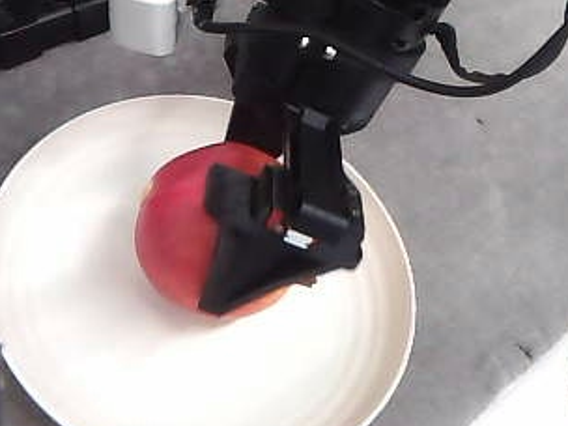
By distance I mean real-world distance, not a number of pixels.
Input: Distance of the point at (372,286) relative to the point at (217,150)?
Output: 11.4 cm.
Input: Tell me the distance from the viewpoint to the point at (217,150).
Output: 38.0 cm.
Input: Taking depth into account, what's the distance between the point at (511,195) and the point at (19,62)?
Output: 29.8 cm.
